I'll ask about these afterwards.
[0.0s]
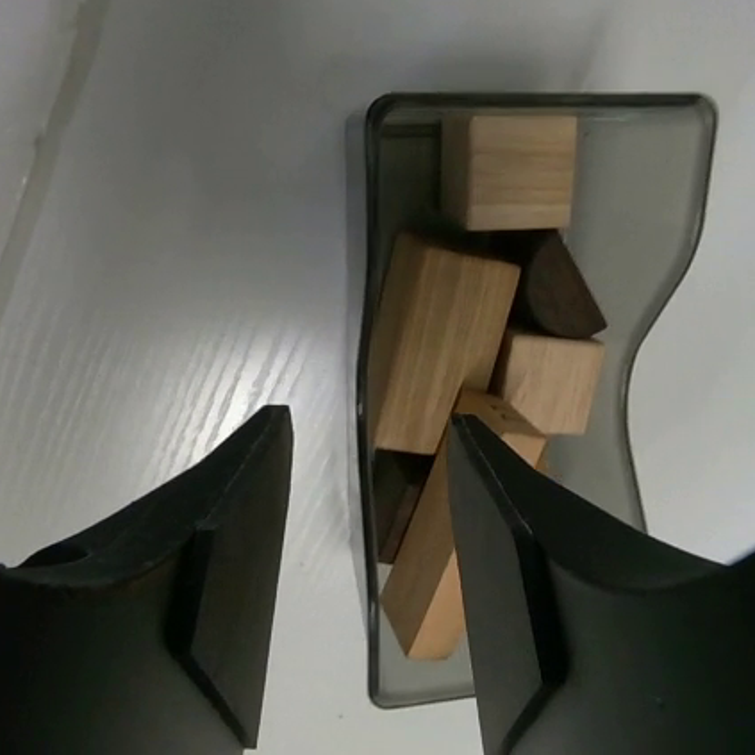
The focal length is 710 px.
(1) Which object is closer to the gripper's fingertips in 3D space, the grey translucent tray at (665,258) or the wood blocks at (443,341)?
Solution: the wood blocks
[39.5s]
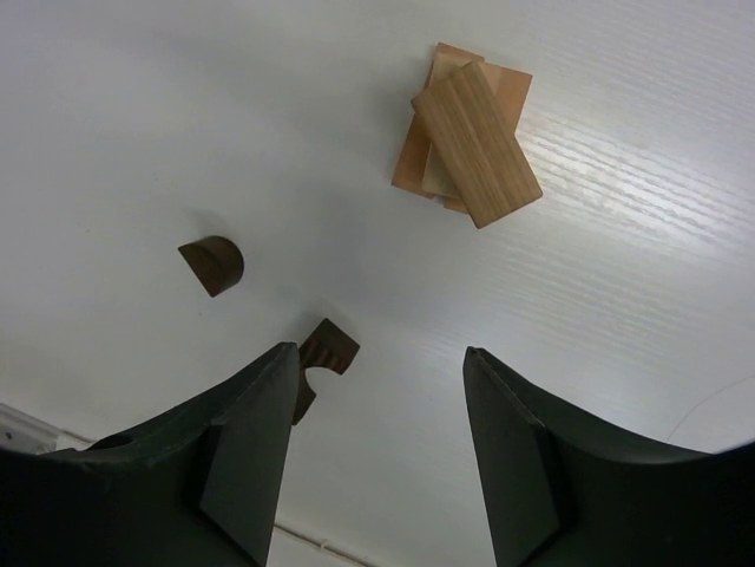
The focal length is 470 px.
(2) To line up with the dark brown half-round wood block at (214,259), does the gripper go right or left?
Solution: left
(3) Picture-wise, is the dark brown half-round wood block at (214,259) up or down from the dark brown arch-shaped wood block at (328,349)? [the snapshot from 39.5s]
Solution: up
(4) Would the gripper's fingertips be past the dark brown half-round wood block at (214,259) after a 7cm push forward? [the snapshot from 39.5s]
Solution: no
